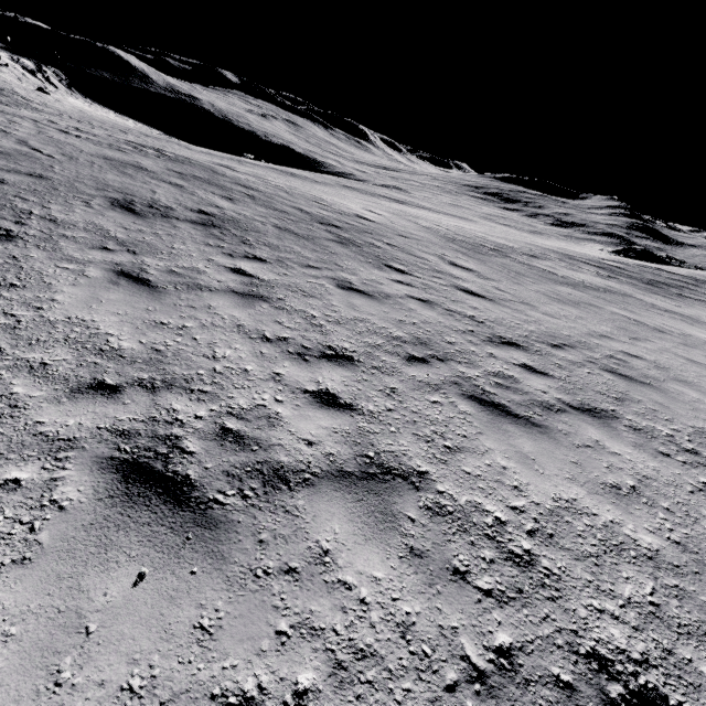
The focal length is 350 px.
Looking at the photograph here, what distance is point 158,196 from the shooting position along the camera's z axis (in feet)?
32.6

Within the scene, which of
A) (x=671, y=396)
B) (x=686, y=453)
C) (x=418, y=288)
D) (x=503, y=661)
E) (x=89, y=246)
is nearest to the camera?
(x=503, y=661)

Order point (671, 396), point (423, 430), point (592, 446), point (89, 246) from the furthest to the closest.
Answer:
point (671, 396), point (89, 246), point (592, 446), point (423, 430)

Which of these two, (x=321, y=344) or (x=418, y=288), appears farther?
(x=418, y=288)

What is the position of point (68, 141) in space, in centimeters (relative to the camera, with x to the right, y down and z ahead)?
(-995, -740, 1237)

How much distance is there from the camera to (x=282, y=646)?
2.02 metres

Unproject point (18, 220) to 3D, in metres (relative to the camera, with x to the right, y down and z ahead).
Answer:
(-5.99, -2.38, 6.32)

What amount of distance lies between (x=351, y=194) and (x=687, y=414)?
49.5 m

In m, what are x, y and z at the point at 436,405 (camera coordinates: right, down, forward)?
(1.08, 0.68, 4.58)

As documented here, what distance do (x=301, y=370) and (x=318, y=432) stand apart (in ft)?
3.78

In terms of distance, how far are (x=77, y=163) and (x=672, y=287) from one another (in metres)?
31.5

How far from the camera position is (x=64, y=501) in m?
2.43

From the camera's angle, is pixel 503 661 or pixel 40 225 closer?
pixel 503 661

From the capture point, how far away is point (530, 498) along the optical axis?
138 inches

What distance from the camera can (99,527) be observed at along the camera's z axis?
2.34 metres

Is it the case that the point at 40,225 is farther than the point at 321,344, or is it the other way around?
the point at 40,225

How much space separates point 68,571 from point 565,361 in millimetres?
7860

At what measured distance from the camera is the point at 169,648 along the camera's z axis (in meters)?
1.90

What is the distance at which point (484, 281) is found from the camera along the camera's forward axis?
38.8 feet

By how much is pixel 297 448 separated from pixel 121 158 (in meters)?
14.4

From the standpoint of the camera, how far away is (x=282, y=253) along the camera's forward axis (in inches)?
346

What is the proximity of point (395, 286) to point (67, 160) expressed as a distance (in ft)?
34.1

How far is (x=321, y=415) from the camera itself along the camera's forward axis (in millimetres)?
3875
